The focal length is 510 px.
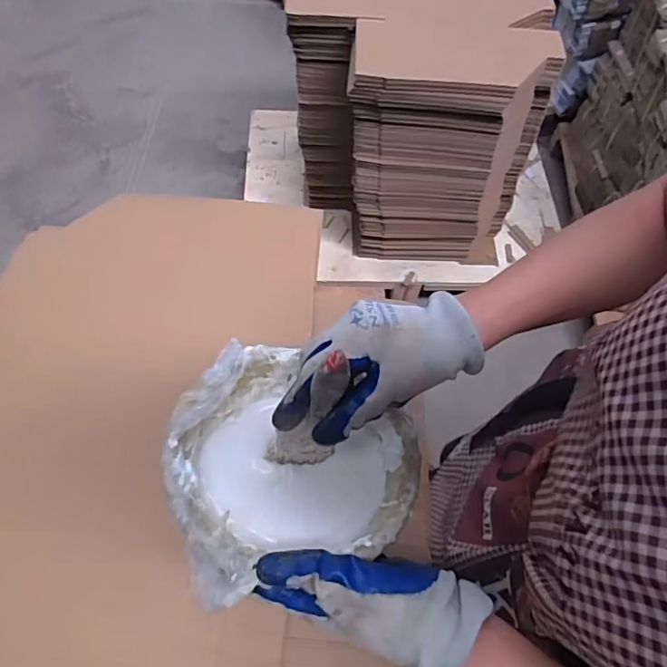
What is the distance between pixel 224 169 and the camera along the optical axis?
1928 mm

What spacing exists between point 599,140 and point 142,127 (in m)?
1.661

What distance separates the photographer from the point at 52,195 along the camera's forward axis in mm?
1782

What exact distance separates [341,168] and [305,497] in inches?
47.64

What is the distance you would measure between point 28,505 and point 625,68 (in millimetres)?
1884

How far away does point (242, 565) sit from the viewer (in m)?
0.331

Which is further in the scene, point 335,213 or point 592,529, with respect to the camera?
point 335,213

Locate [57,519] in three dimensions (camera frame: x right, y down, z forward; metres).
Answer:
(-0.311, 0.210, 0.577)

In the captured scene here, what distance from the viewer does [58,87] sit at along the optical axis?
207.6 centimetres

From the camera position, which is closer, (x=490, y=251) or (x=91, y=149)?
(x=490, y=251)

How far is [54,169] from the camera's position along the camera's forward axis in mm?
1853

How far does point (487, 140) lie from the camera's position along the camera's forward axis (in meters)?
1.145

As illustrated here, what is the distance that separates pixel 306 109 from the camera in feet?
4.341

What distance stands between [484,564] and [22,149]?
208.5cm

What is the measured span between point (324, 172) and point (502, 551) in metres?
1.205

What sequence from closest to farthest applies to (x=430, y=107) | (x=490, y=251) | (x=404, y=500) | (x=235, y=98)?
1. (x=404, y=500)
2. (x=430, y=107)
3. (x=490, y=251)
4. (x=235, y=98)

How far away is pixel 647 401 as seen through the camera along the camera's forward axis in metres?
0.257

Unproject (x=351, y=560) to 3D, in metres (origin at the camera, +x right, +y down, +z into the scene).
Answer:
(0.012, 0.148, 0.334)

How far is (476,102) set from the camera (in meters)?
1.061

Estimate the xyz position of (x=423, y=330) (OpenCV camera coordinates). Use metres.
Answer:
(0.063, -0.002, 0.355)

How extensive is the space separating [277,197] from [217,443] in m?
1.325

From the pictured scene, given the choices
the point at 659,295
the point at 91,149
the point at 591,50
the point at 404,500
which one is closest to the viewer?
the point at 659,295
